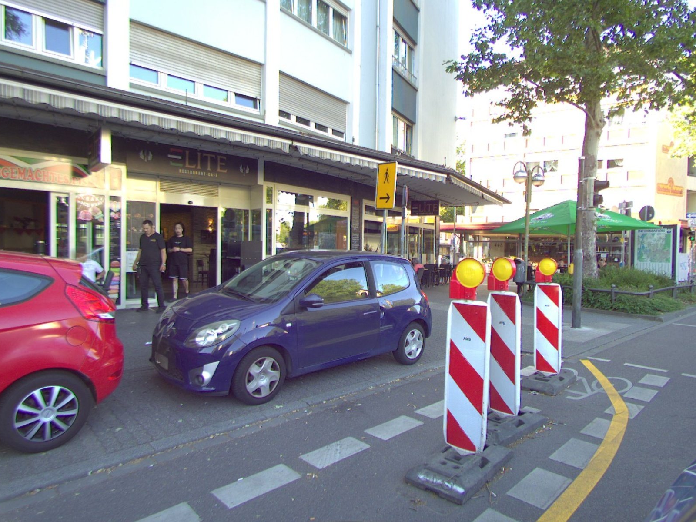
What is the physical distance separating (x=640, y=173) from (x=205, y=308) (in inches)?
1302

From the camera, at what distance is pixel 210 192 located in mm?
10671

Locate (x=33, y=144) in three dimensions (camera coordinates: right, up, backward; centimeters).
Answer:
(-562, 201, -772)

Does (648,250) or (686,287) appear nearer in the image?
(686,287)

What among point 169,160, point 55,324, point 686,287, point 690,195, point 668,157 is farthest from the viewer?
point 690,195

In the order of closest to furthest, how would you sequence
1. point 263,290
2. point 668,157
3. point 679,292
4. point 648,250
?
point 263,290 < point 679,292 < point 648,250 < point 668,157

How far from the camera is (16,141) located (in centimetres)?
757

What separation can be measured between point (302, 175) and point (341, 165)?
1.10 m

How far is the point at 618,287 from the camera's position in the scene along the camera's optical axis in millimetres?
10639

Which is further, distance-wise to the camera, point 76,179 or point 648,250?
point 648,250

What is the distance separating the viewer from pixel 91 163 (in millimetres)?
8251

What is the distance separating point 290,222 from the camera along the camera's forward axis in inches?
738

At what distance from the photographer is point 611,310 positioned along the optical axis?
1060 centimetres

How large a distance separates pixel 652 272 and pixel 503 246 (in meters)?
29.5

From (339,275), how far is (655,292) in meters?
8.74

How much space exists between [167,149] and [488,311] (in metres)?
8.16

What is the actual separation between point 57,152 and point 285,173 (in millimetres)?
5009

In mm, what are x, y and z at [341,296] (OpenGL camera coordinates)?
(-85, -456, -5677)

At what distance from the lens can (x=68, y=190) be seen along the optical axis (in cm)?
813

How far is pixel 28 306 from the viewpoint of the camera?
3.19m

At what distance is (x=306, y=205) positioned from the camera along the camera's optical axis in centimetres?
1199

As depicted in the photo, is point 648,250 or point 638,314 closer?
point 638,314

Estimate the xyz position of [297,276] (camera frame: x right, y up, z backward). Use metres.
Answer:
(-0.56, -0.16, -4.75)
